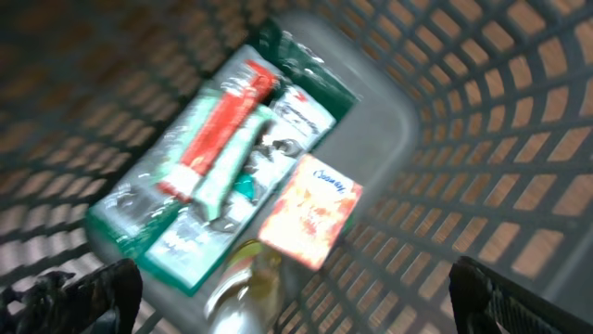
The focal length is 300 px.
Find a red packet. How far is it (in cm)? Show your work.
Pixel: (301, 227)
Opposite edges: (287, 253), (334, 170)
Apparent span = √((334 - 287)² + (253 - 170)²) = 95 px
Real span ≈ 7.2 cm
Distance from the camera = focal length × real span / apparent span = 300 × 7.2 / 95 = 22.7 cm
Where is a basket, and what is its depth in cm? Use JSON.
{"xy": [461, 139], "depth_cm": 27.2}
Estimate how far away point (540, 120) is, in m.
0.20
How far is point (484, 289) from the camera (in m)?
0.08
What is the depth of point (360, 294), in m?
0.23
